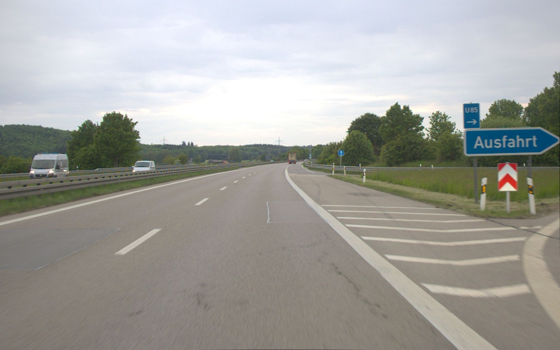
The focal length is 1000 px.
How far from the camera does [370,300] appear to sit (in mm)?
10823

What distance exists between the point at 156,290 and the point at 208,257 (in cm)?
374

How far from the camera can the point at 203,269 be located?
542 inches

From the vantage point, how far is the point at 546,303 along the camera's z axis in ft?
34.7

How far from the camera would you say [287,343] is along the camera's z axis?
8245mm

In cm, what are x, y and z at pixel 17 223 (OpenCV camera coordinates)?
(-611, 120, 2338)

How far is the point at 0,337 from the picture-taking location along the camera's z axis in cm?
842

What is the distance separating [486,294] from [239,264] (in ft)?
13.9

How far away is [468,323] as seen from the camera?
924cm

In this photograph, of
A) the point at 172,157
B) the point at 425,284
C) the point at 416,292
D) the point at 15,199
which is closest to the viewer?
the point at 416,292

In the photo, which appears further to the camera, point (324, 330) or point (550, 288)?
point (550, 288)

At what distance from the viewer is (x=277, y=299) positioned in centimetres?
1087

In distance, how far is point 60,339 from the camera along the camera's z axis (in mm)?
8395

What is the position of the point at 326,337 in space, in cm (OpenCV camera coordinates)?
(42, 141, 857)

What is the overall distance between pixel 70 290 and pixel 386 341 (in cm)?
441

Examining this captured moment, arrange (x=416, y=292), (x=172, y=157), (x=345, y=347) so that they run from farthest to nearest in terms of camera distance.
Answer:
(x=172, y=157), (x=416, y=292), (x=345, y=347)

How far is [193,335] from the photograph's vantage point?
8580 mm

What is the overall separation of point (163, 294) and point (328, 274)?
2802mm

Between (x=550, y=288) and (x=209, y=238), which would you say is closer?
(x=550, y=288)

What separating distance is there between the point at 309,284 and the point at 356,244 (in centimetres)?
571

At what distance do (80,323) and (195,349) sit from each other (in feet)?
5.55

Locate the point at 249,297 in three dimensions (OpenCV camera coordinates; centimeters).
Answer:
(-31, 137, 1097)

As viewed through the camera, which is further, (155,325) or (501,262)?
(501,262)
